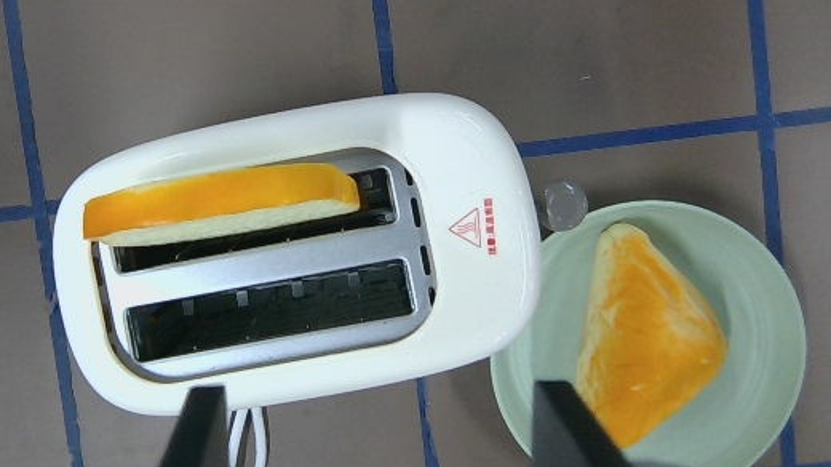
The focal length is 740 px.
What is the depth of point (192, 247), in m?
0.346
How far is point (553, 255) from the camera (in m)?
0.475
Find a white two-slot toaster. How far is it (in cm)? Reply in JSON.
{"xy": [403, 288], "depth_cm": 34.1}
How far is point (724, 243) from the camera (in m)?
0.466
